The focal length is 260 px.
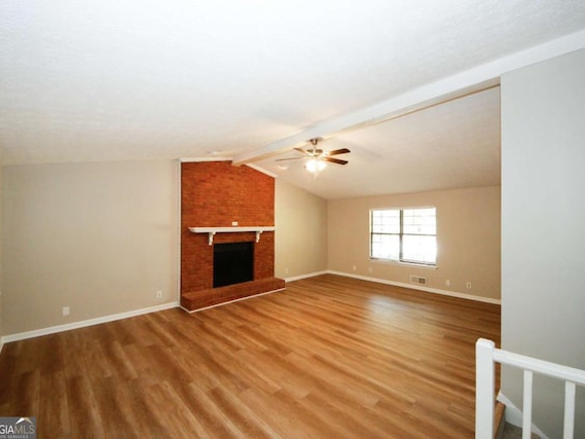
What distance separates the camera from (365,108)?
273cm

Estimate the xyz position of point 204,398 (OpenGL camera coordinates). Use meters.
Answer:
(-0.79, -1.61, -2.41)

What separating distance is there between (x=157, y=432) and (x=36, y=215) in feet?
11.3

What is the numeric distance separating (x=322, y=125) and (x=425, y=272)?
14.8 feet

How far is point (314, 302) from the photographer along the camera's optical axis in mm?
5174

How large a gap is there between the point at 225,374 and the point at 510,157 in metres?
3.21

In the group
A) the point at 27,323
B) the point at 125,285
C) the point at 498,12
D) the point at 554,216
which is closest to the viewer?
the point at 498,12

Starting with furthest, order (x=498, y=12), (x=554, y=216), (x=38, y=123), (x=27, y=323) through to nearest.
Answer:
(x=27, y=323)
(x=38, y=123)
(x=554, y=216)
(x=498, y=12)

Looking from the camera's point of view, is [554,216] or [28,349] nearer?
[554,216]

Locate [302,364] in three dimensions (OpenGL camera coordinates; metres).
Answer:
(0.12, -1.62, -2.95)

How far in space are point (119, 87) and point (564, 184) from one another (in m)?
3.02

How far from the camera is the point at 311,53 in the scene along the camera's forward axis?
1.64 meters

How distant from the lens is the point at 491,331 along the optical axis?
12.3 ft

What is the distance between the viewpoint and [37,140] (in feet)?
8.83

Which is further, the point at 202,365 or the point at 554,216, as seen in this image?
the point at 202,365

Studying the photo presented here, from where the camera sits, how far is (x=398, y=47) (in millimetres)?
1639

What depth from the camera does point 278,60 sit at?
1.69m

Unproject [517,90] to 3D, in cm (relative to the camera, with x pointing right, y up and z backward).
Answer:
(163, 93, -187)

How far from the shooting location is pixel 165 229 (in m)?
4.86

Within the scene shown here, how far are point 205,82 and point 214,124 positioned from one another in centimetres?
105

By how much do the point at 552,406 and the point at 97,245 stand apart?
541 cm

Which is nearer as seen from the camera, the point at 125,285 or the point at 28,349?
the point at 28,349

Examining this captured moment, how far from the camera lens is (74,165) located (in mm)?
3995
